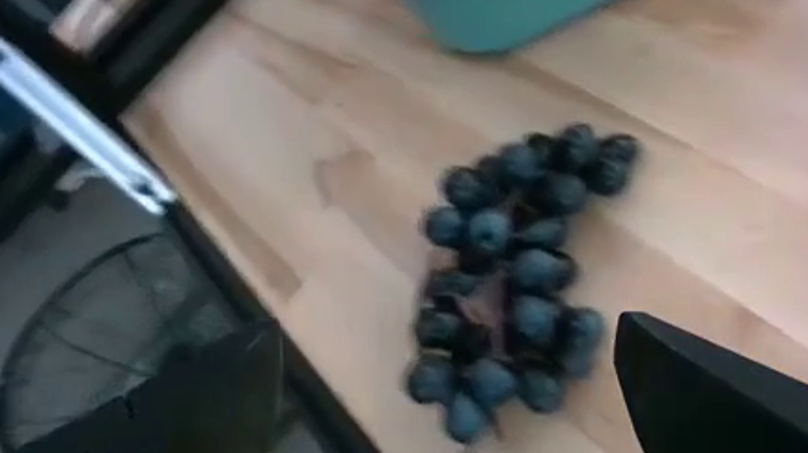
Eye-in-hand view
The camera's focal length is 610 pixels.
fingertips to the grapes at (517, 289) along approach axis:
11.3 cm
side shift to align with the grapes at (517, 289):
Right: 3.2 cm
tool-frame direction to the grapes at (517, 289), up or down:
Down
